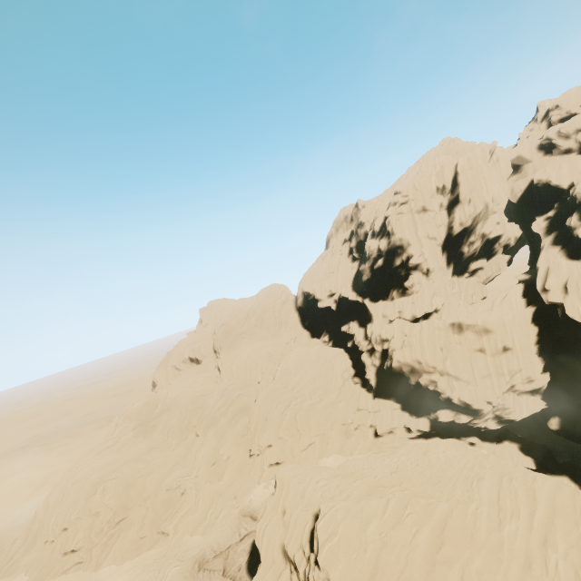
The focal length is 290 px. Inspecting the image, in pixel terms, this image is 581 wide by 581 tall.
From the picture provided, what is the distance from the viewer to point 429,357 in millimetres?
39438

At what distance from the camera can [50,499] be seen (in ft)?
127

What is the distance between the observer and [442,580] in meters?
16.5

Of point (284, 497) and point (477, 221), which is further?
point (477, 221)

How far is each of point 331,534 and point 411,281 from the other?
33.8 meters

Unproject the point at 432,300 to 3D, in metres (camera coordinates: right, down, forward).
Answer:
(20.11, 1.48, 41.12)

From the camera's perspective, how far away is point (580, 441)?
32.8 meters

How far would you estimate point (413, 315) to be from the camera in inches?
1670

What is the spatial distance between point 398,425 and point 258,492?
22.5 metres

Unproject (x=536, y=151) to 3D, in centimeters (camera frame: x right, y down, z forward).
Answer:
(4190, -2377, 4956)

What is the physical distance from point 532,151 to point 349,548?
63.7m

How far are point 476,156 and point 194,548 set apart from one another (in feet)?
215

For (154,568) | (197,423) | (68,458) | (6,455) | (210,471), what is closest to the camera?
(154,568)

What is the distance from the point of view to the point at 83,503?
36.2 meters

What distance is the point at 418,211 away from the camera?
41875 millimetres

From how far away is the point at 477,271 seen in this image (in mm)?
48781

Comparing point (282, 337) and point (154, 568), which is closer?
point (154, 568)

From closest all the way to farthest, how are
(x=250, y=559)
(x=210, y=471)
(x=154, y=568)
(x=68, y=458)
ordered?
(x=250, y=559) → (x=154, y=568) → (x=210, y=471) → (x=68, y=458)

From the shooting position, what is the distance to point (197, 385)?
56250mm

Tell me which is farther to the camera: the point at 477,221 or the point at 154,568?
the point at 477,221

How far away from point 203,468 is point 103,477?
1263cm

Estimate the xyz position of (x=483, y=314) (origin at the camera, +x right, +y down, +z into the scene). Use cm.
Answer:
(2712, 338, 4084)

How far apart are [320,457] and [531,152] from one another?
61.5m
